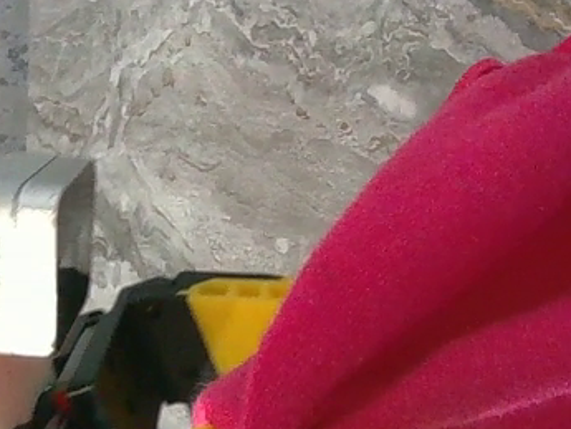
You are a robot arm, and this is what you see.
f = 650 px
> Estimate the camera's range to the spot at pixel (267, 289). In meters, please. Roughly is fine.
Roughly 0.23 meters from the viewpoint.
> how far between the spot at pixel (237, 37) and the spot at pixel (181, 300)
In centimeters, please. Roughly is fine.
About 26 centimeters.
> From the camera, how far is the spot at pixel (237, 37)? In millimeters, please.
Around 431 millimeters.
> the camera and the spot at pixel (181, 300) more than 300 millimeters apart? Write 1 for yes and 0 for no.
0
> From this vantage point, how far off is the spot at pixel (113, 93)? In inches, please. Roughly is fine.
It's about 21 inches away.
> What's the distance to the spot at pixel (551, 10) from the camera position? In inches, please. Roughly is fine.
Around 12 inches.
